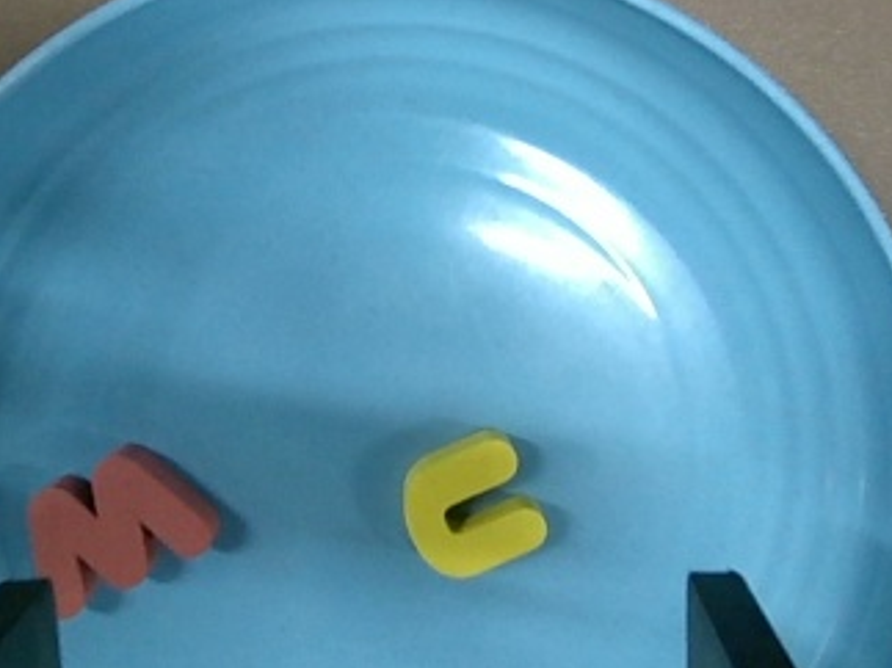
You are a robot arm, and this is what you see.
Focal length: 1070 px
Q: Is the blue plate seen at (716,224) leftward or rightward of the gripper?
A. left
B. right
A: B
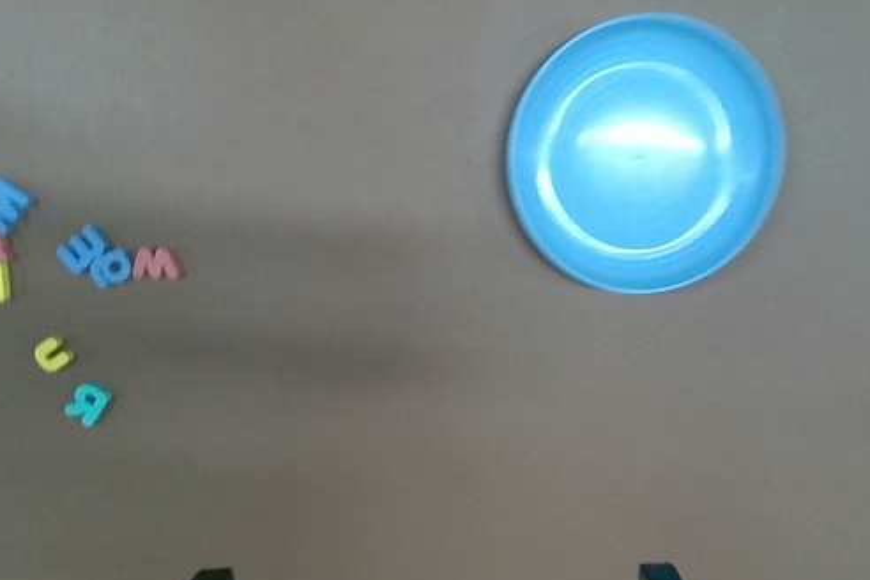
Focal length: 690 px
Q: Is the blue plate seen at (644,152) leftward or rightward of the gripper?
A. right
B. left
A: A
